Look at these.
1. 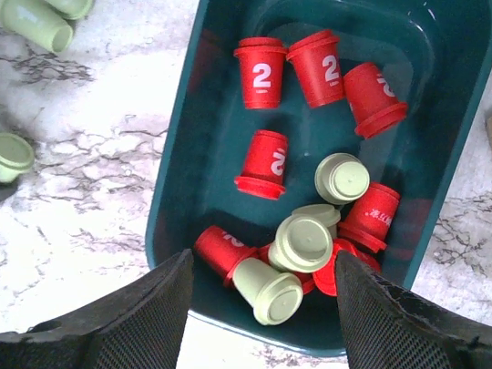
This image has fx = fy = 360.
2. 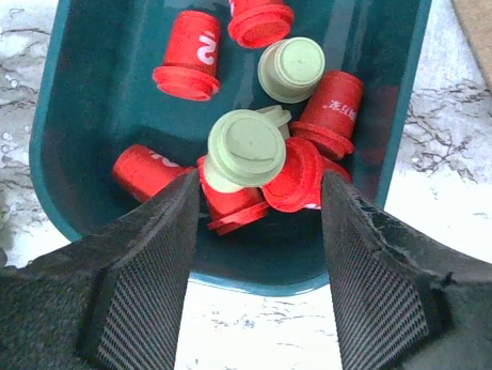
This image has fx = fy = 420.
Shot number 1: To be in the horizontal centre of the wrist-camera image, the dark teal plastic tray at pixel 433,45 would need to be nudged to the left.
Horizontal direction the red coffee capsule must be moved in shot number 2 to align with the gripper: right.
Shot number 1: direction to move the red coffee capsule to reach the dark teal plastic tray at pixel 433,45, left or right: right
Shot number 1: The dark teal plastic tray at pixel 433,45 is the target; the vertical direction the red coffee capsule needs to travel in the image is up.
